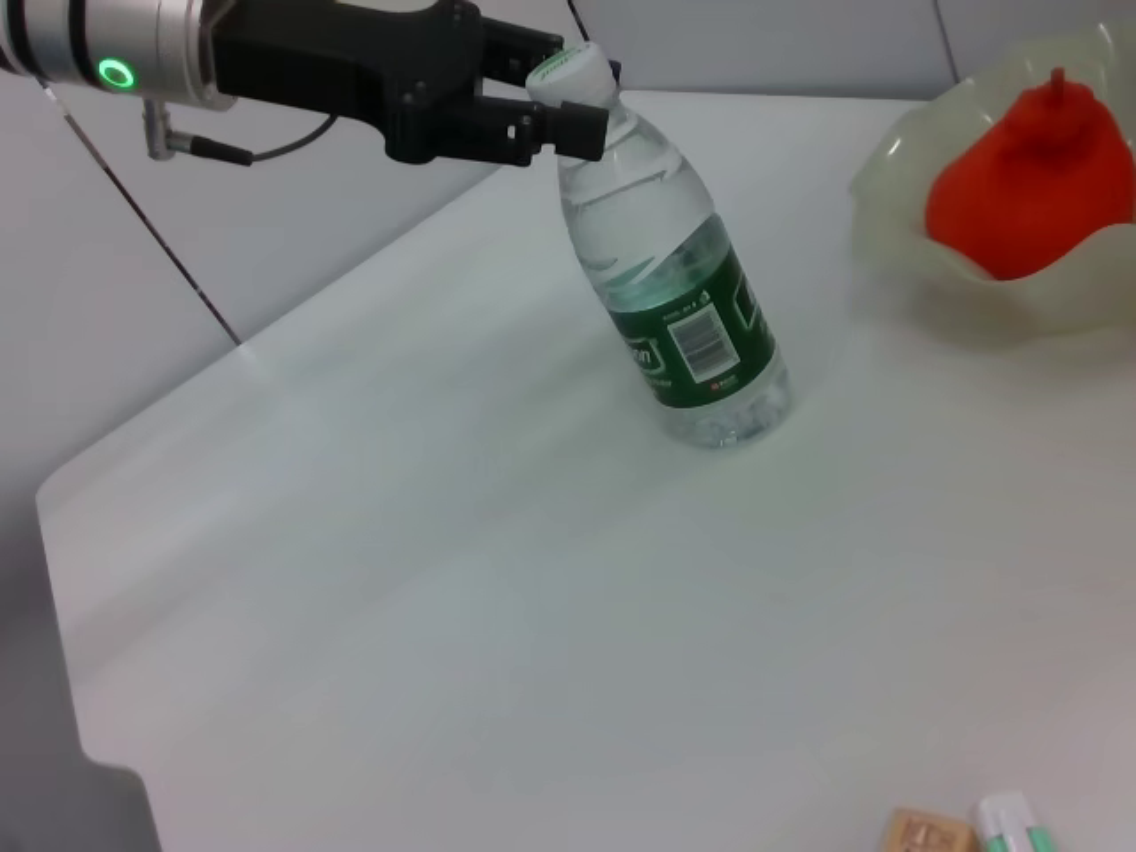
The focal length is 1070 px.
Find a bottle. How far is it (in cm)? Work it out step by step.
Pixel: (648, 235)
Opposite edges: (561, 52), (743, 439)
Size in pixels = sqrt((743 - 561)**2 + (439 - 52)**2) = 428 px
Physical size ~ 17.5 cm
Depth = focal length * physical size / size in pixels = 1070 * 17.5 / 428 = 43.8 cm
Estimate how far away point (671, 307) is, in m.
0.43
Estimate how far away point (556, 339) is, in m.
0.64
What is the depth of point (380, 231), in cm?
93.1
